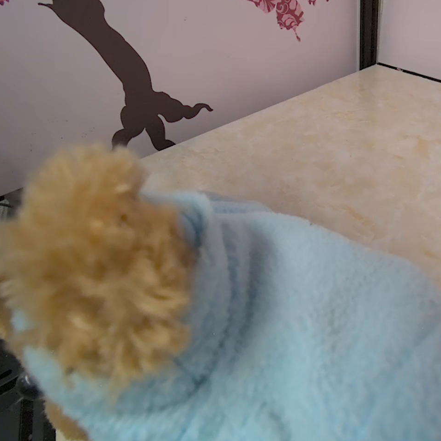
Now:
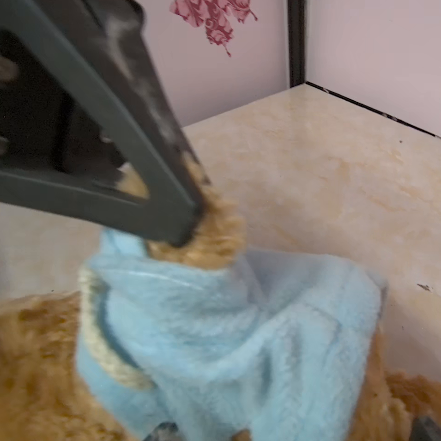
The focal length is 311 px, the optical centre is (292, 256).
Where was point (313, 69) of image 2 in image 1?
[385, 49]
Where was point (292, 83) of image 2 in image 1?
[362, 65]
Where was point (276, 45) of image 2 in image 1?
[347, 25]
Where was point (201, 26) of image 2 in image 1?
[272, 11]
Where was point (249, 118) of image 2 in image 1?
[317, 102]
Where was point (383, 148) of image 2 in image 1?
out of view
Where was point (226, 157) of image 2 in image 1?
[293, 140]
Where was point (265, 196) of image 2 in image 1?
[334, 176]
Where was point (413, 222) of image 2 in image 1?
out of view
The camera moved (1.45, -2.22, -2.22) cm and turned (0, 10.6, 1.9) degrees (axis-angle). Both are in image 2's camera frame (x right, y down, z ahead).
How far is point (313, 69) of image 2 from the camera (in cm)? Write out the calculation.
Match in image 1: (385, 49)
Lens distortion: small, but non-square pixels can throw off triangulation
Estimated depth: about 76.4 cm
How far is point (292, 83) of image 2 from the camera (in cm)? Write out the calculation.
Match in image 1: (362, 65)
Lens distortion: small, but non-square pixels can throw off triangulation
Estimated depth: about 79.6 cm
